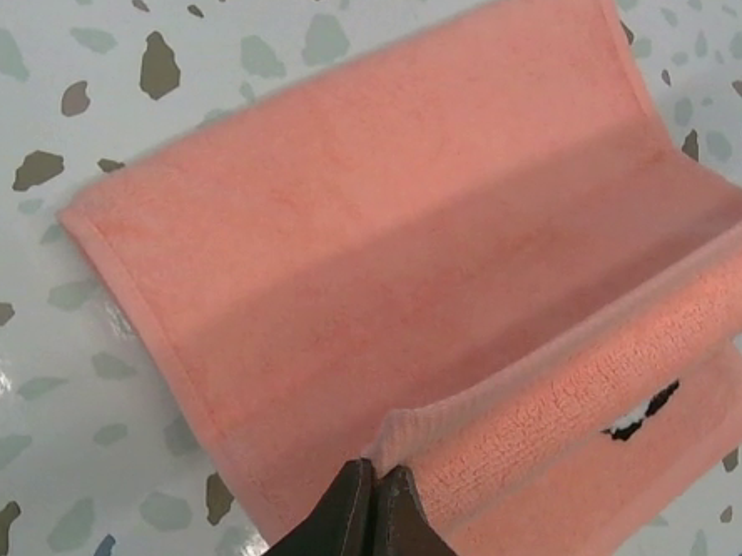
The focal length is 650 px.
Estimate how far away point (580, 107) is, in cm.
30.4
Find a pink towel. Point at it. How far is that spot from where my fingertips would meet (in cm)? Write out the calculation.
Where the fingertips would meet: at (375, 475), depth ~ 14.8 cm
Pink towel: at (437, 261), depth ~ 27.3 cm
Ahead = object depth - fingertip depth = 27.3 - 14.8 = 12.5 cm
Right of the fingertips ~ 1.9 cm
Down from the fingertips ~ -6.9 cm
Total distance = sqrt(ahead**2 + right**2 + down**2) = sqrt(12.5**2 + 1.9**2 + (-6.9)**2) = 14.4 cm
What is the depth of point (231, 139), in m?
0.246
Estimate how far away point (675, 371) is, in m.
0.187
